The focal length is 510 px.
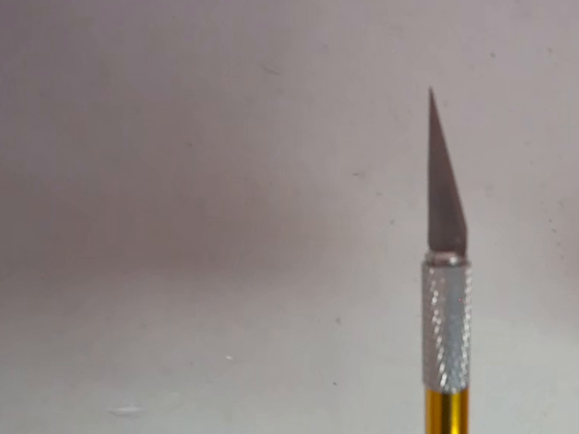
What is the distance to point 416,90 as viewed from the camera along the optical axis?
155mm

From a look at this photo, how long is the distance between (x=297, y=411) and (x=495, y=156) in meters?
0.099

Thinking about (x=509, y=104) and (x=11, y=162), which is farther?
(x=509, y=104)

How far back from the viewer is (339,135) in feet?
0.492

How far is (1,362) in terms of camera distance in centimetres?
13.5

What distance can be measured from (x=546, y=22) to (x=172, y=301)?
145 millimetres

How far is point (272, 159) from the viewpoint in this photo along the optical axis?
0.147 metres

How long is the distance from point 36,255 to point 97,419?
3.9 centimetres

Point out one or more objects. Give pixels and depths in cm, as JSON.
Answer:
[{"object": "yellow knife", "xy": [448, 321], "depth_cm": 8.1}]

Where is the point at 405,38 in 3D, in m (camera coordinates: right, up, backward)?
(0.036, 0.050, -0.154)

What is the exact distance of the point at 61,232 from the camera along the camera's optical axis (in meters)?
0.137

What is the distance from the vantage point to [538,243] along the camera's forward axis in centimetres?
16.5

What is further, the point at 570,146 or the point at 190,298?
the point at 570,146

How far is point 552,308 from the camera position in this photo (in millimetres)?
167

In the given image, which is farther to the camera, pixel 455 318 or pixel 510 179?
pixel 510 179

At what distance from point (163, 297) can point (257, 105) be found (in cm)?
5.2

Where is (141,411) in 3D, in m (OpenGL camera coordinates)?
(-0.035, -0.047, -0.140)

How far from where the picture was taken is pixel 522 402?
0.542 feet
